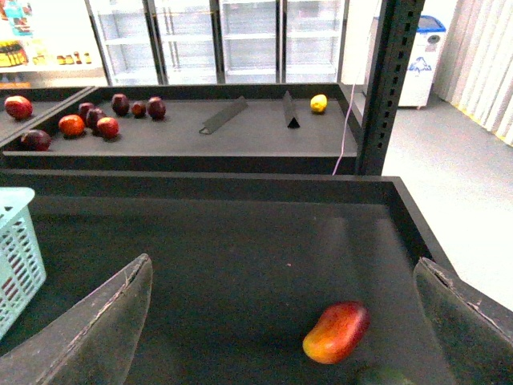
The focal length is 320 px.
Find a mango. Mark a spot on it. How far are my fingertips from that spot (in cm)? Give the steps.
Where the fingertips would meet: pixel (281, 268), depth ≈ 10.0 cm
Mango: pixel (337, 331), depth ≈ 46.0 cm
Ahead = object depth - fingertip depth = 46.0 - 10.0 = 36.0 cm
Right of the fingertips ≈ 10.9 cm
Down from the fingertips ≈ 17.3 cm
Total distance = √(ahead² + right² + down²) = √(36.0² + 10.9² + 17.3²) = 41.4 cm
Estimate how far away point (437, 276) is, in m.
0.088
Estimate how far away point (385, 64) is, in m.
0.653
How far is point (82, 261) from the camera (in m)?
0.644
